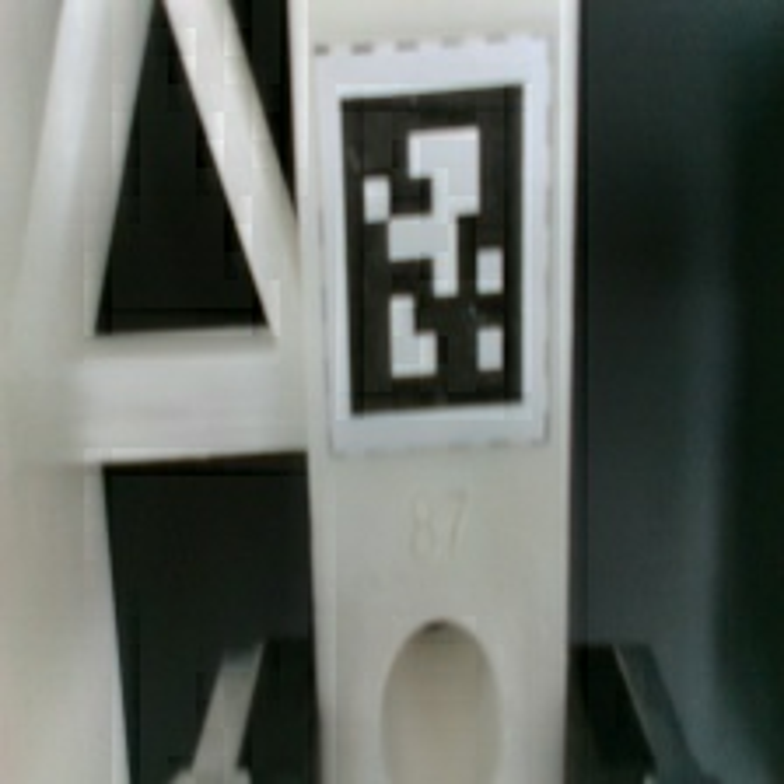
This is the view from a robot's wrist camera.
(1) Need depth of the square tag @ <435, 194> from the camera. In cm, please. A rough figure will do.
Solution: Looks like 6 centimetres.
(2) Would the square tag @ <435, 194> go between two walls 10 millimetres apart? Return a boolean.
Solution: false
